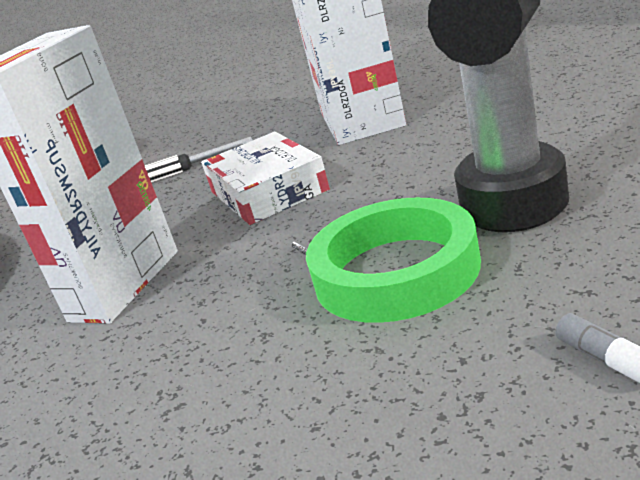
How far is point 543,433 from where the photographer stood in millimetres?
322

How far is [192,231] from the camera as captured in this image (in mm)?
588

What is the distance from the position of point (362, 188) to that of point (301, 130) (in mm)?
169

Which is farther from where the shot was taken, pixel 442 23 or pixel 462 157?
pixel 462 157

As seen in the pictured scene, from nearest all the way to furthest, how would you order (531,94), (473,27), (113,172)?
(473,27) < (531,94) < (113,172)

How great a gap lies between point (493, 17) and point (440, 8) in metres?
0.030

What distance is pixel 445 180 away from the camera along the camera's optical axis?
0.557 metres

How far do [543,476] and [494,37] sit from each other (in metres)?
0.233

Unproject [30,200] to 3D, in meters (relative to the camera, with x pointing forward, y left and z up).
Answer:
(0.458, 0.175, 0.024)

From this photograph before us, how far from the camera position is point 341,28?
62.4 cm

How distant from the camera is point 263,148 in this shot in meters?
0.622

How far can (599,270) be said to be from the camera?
16.29 inches

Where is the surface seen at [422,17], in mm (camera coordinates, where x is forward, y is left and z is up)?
(993, -134, 292)

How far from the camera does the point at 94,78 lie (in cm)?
48.5

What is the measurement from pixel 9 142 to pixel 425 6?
2.410 feet

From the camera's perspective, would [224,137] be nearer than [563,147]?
No

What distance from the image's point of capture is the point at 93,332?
0.490m
